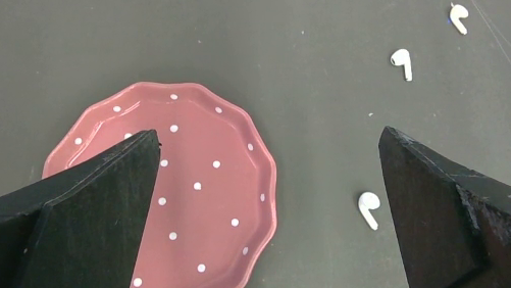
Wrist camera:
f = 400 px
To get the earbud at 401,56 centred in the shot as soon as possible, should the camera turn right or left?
right
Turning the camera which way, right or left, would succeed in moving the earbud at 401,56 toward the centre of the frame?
right
